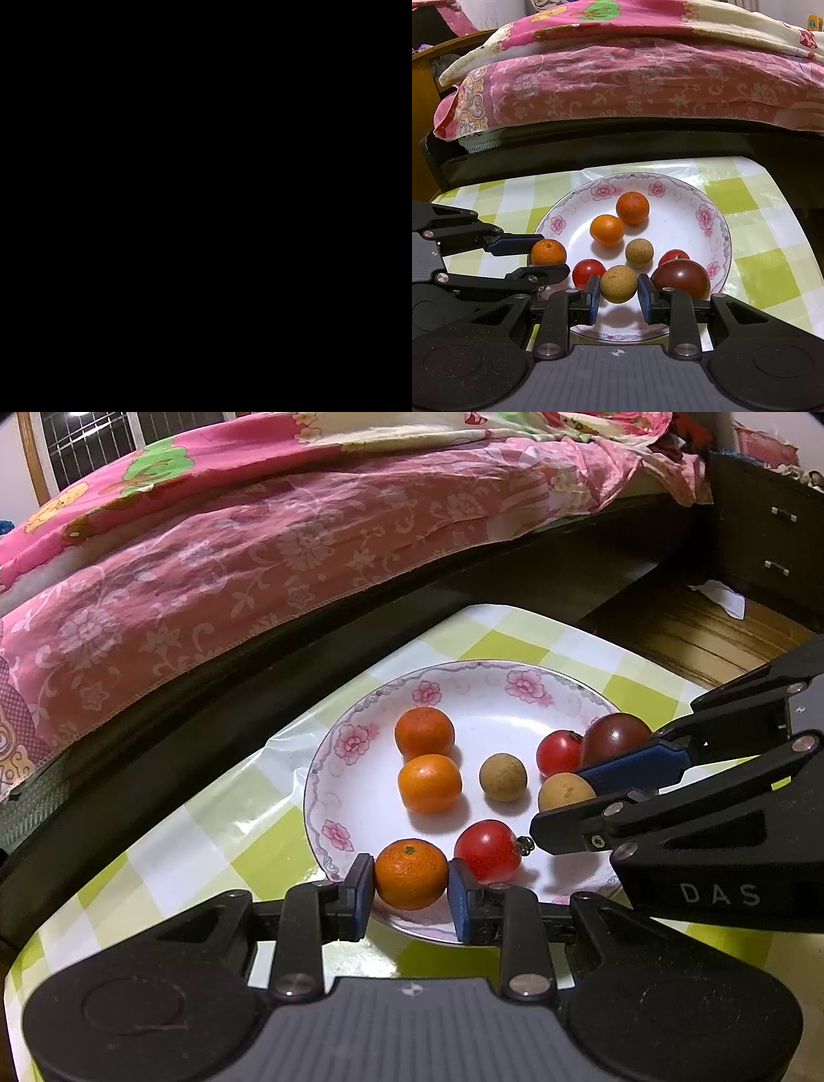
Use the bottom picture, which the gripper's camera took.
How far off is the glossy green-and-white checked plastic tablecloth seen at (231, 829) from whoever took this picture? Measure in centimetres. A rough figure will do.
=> 23 centimetres
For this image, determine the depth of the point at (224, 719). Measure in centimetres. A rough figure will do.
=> 26 centimetres
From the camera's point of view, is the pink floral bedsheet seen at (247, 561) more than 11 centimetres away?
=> yes
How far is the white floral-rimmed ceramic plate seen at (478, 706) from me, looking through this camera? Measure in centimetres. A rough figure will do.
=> 26 centimetres
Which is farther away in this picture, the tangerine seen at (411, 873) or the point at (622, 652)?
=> the point at (622, 652)
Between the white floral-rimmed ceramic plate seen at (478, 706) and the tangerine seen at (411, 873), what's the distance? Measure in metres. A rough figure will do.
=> 0.14 metres
